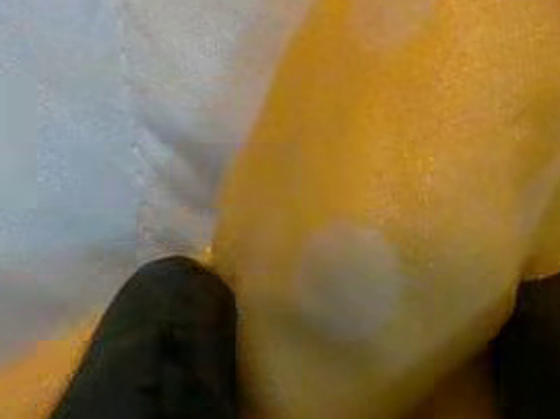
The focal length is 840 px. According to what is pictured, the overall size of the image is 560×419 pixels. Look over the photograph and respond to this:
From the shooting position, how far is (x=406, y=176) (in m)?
0.07

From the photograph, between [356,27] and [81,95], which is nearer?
[356,27]

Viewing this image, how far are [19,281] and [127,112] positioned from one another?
2.9 centimetres

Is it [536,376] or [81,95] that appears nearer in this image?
[536,376]

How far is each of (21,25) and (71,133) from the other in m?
0.01

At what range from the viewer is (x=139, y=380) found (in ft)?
0.22

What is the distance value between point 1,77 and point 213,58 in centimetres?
2.7

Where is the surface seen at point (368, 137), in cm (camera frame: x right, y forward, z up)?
(0.8, 7.5, 0.6)

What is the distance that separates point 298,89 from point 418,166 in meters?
0.02

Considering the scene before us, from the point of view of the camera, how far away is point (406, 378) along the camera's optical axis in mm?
78

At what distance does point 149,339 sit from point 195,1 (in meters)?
0.04

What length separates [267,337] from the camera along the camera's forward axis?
0.08 metres

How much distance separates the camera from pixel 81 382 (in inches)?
2.81

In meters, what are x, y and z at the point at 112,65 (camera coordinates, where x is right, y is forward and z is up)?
(-0.020, 0.100, 0.017)

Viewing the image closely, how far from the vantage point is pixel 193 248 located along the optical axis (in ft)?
0.34

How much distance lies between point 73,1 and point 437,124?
48 millimetres

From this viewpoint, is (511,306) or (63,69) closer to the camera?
(511,306)

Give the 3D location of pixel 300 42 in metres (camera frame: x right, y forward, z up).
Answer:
(0.002, 0.088, 0.017)

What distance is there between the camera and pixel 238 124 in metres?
0.10

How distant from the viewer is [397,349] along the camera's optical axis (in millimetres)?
77

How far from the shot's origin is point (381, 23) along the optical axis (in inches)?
3.07
